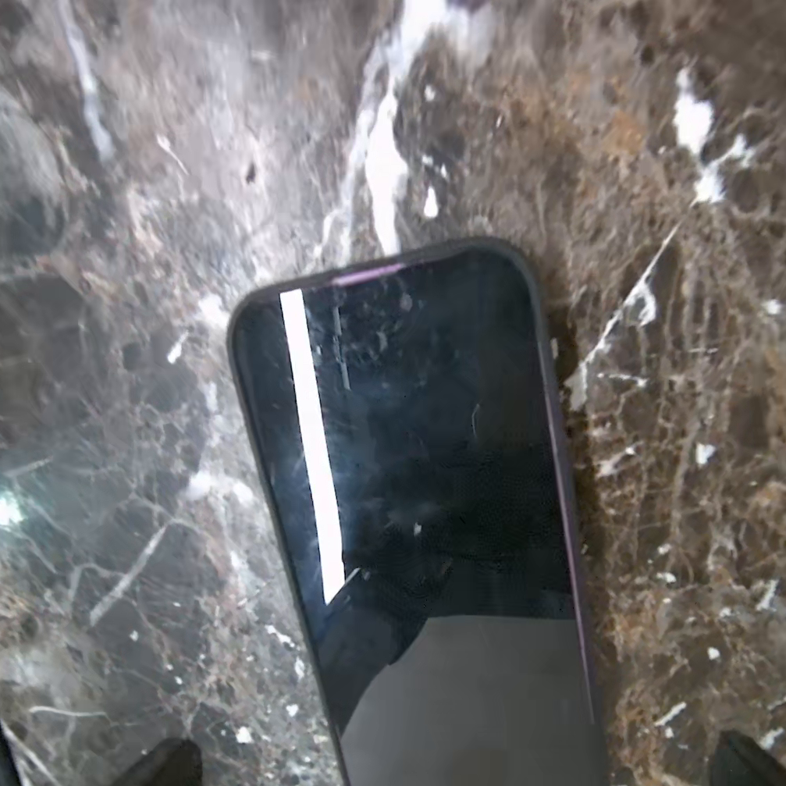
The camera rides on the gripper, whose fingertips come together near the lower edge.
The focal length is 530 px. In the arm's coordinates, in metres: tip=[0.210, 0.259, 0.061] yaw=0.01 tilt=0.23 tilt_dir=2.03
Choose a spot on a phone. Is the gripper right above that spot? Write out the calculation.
Phone: at (417, 535)
Going straight down, the gripper lands at: (466, 612)
Offset right in the picture ≈ -0.013 m
Offset up in the picture ≈ 0.021 m
Picture right, in the arm's axes = (cos(yaw), sin(yaw)) = (cos(0.01), sin(0.01)) = (1.000, 0.010)
Picture up, in the arm's axes = (-sin(yaw), cos(yaw)) = (-0.010, 1.000)
Move = offset right × picture right + offset up × picture up = -0.013 × (1.000, 0.010) + 0.021 × (-0.010, 1.000) = (-0.013, 0.021) m
Goal = tip + move = (0.210, 0.259) + (-0.013, 0.021) = (0.197, 0.280) m
Distance to move = √((-0.013)² + 0.021²) = 0.025 m
Lined up (within 0.02 m)? 0.025 ≥ 0.02, so no
